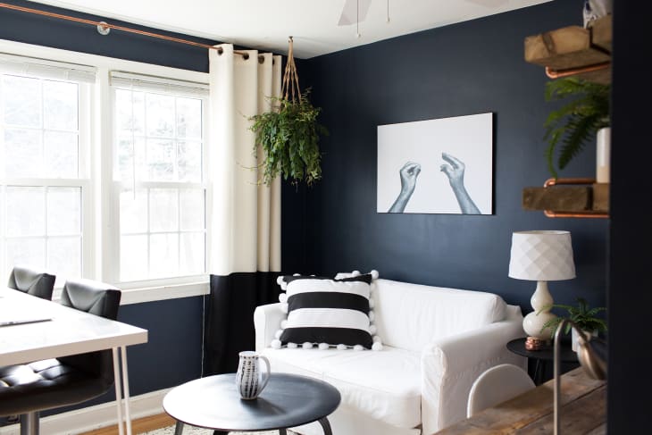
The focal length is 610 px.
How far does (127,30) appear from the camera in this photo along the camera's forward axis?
3.74 m

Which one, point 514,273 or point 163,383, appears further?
point 163,383

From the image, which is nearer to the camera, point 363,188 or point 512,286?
point 512,286

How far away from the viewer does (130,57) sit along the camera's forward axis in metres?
3.89

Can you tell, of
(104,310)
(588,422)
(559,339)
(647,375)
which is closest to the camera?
(647,375)

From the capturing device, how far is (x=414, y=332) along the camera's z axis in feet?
12.1

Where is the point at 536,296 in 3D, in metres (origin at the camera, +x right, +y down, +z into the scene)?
(1.12, 0.42, 3.22)

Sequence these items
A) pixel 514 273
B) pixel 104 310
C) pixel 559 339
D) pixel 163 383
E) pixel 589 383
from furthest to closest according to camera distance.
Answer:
1. pixel 163 383
2. pixel 514 273
3. pixel 104 310
4. pixel 589 383
5. pixel 559 339

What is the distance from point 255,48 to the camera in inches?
176

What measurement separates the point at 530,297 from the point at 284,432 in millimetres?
1642

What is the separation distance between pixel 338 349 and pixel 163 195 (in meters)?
1.59

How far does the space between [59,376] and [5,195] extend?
141 cm

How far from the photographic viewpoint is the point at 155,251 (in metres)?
4.11

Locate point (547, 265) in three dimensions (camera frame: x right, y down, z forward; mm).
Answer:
(1112, 243, 3043)

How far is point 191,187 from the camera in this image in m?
4.25

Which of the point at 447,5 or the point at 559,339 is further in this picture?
the point at 447,5

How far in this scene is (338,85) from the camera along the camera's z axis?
4.58 metres

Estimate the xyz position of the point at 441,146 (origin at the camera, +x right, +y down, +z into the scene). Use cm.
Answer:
(74, -46, 386)

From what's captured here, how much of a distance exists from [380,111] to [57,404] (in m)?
2.80

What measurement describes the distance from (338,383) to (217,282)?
4.39ft

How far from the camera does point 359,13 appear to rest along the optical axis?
3541 mm

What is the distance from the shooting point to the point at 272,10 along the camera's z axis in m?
3.53

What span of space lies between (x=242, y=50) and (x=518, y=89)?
1.98 metres
